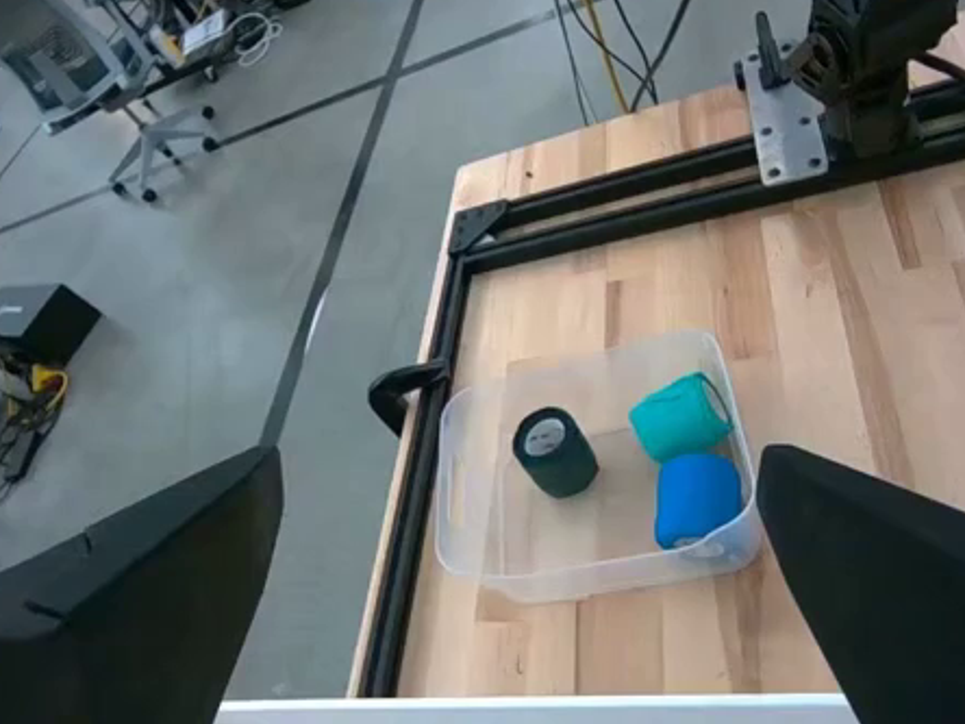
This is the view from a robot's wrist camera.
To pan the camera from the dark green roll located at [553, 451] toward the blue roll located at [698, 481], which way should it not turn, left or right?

Left

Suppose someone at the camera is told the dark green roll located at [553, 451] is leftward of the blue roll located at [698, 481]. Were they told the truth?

Yes

